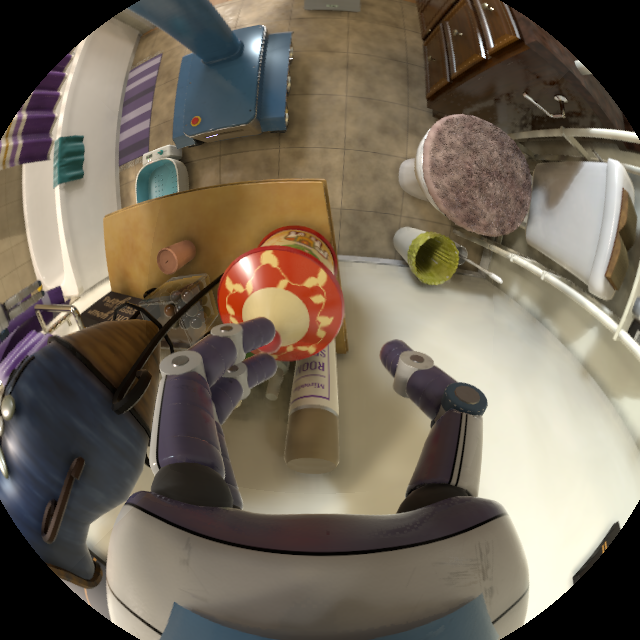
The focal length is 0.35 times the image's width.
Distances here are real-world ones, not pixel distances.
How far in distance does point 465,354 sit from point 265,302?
1.646 feet

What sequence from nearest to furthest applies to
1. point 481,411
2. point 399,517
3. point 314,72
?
point 399,517 < point 481,411 < point 314,72

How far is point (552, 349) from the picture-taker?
46.8 cm

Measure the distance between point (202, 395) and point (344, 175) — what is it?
1092mm

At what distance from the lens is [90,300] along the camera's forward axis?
64.3 cm

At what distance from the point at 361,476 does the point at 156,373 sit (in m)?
0.289

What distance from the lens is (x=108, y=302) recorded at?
341 millimetres

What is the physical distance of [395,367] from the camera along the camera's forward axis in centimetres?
10.8

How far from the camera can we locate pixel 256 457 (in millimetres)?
259

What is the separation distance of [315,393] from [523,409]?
45.2cm

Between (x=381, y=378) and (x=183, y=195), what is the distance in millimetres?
493

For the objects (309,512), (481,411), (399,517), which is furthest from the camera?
(309,512)

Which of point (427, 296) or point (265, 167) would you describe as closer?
point (427, 296)

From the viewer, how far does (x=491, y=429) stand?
11.01 inches

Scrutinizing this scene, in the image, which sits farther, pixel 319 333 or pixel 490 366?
pixel 490 366

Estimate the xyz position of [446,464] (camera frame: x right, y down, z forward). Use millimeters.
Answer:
(35, 39, 44)

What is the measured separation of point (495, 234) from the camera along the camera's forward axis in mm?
516

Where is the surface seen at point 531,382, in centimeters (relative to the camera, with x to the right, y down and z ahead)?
(53.5, 15.8, 36.1)

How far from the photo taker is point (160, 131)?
67.3cm

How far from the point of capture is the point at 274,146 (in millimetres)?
803

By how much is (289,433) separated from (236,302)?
15.4 centimetres

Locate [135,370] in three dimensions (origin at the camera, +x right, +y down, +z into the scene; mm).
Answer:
(-167, 46, 147)

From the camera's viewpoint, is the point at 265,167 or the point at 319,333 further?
the point at 265,167
